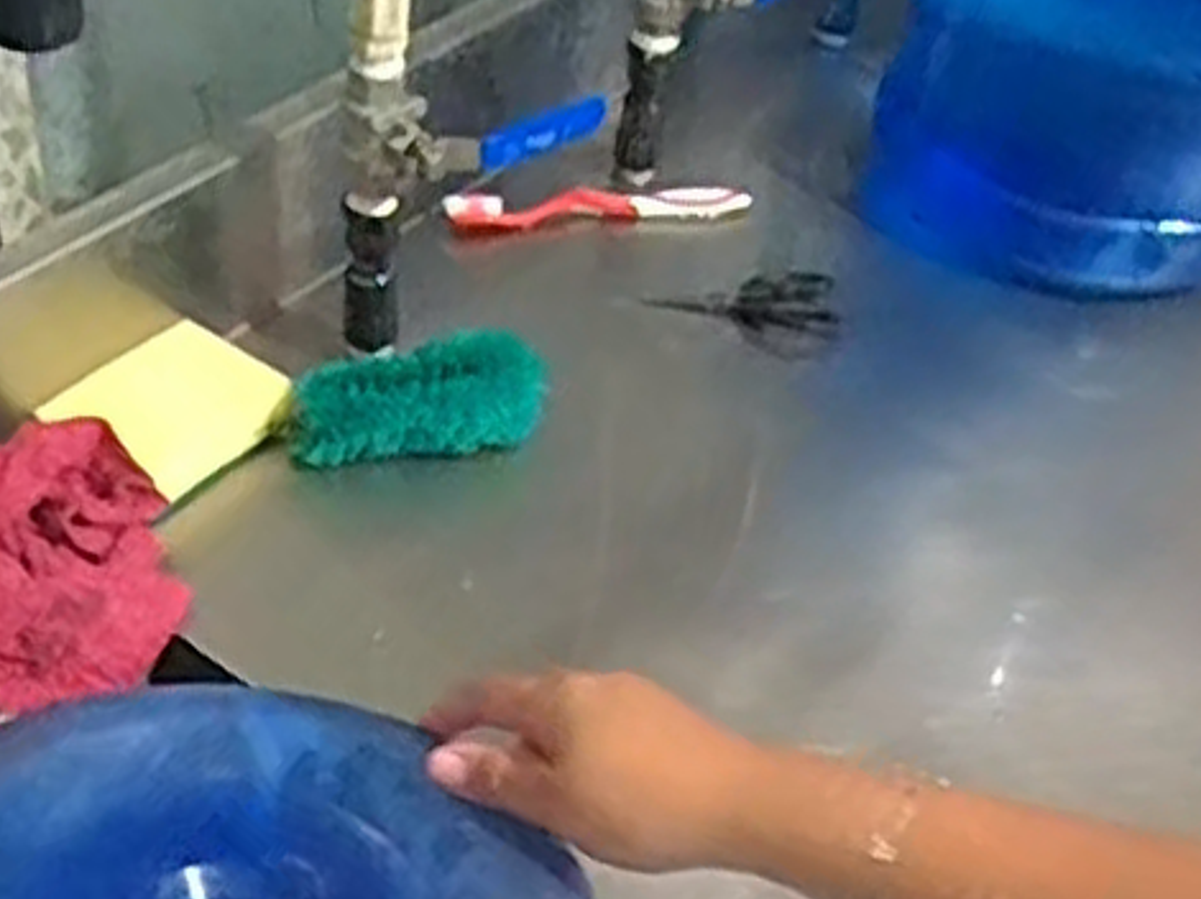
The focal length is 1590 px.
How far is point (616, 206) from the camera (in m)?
0.93
